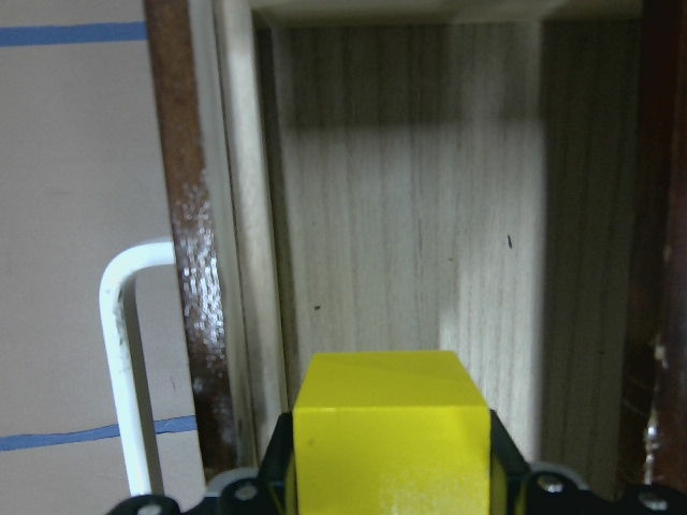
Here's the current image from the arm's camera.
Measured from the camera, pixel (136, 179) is 31 centimetres away.
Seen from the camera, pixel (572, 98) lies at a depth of 19 centimetres.
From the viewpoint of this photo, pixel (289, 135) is 18 centimetres away.
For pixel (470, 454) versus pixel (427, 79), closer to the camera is pixel (470, 454).
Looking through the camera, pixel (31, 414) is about 34 centimetres away.
